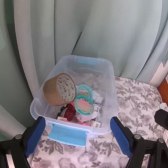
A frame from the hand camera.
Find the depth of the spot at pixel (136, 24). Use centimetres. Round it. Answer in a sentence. From the lens, the spot at pixel (136, 24) is about 31 cm away.
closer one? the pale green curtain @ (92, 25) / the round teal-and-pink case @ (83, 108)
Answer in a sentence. Weighing the pale green curtain @ (92, 25) against the round teal-and-pink case @ (83, 108) for camera distance, the nearer is the round teal-and-pink case.
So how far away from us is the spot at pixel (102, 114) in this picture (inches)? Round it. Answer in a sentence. The distance between the lens and the spot at pixel (102, 114) is 11 in.
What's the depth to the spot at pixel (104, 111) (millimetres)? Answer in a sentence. The camera is separated from the spot at pixel (104, 111) by 273 mm.
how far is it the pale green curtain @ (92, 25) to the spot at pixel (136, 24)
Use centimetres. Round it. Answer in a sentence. distance from the pale green curtain @ (92, 25) to the spot at pixel (136, 24) is roughly 20 cm
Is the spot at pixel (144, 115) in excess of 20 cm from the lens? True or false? true
